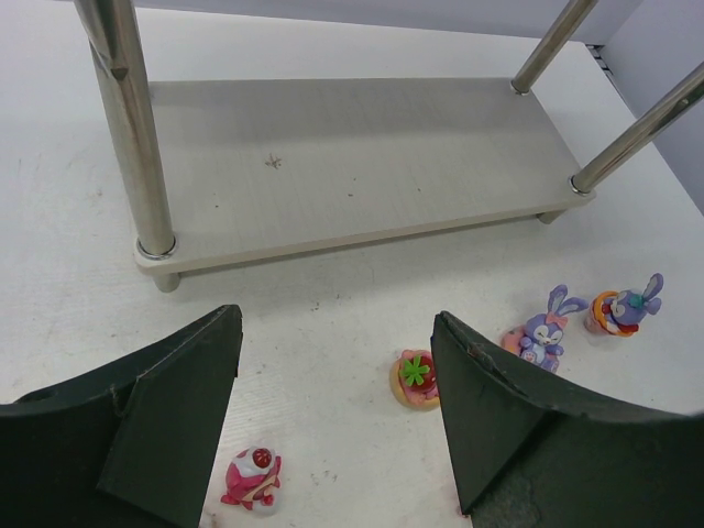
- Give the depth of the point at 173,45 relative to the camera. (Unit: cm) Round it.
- 52 cm, roughly.
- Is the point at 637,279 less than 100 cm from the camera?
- yes
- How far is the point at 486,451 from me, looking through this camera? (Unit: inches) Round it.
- 4 in.
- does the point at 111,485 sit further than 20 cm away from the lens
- no
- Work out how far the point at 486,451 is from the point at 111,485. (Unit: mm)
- Straight line: 71 mm.
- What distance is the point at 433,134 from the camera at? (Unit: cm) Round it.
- Around 48 cm.
